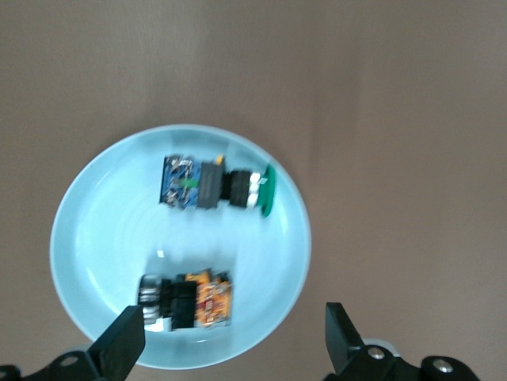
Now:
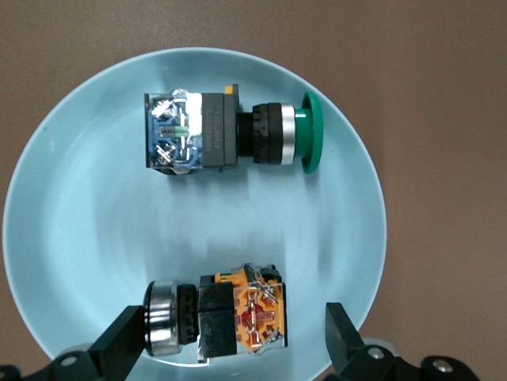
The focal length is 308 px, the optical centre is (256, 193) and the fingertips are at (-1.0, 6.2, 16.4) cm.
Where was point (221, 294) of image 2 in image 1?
[189, 288]
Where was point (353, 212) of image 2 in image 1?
[289, 244]
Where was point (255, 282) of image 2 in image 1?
[213, 283]
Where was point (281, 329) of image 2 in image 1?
[228, 313]
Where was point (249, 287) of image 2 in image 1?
[208, 285]
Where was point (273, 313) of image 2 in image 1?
[224, 303]
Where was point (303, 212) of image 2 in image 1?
[256, 239]
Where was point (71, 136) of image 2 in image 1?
[104, 171]
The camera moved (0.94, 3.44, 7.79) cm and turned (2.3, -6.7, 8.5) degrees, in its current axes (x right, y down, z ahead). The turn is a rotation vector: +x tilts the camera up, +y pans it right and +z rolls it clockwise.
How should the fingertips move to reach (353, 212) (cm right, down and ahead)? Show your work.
In image 1: (289, 244)
Lens distortion: small
With the camera's turn undone = (289, 244) rotated by (-2.3, 6.7, -8.5) degrees = (335, 250)
Shift in y = 250 - 212 = 38 px
Pixels from centre = 250 - 193 = 57 px
Depth = (focal length × move down - pixels from centre × move ahead) / shift = (308 × 3.44 - 57 × 7.79) / 38 = (1059.52 - 444.03) / 38 = 615.49 / 38 = 16.2 cm
Right of the camera = (x - centre x) × depth / focal length = (353 - 256) × 16.2 / 308 = 5.1 cm
Down from the camera = (y - centre y) × depth / focal length = (212 - 193) × 16.2 / 308 = 1.0 cm
Offset = (right, down, depth) - fingertips = (5.1, 1.0, 16.2) - (-1.0, 6.2, 16.4) = (6.1, -5.2, -0.2) cm
Is that point where the fingertips would close? no
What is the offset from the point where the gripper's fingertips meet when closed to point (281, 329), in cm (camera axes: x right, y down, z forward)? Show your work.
In image 1: (228, 313)
Lens distortion: small
With the camera's turn undone = (228, 313) rotated by (-2.3, 6.7, -8.5) degrees = (283, 328)
Shift in x = 283 - 281 = 2 px, too small to triangulate
Depth ≈ 14.7 cm
Right of the camera = (x - centre x) × depth / focal length = (281 - 256) × 14.7 / 308 = 1.2 cm
Down from the camera = (y - centre y) × depth / focal length = (329 - 193) × 14.7 / 308 = 6.5 cm
Offset = (right, down, depth) - fingertips = (1.2, 6.5, 14.7) - (-1.0, 6.2, 16.4) = (2.2, 0.3, -1.7) cm
Is that point where the fingertips would close? maybe
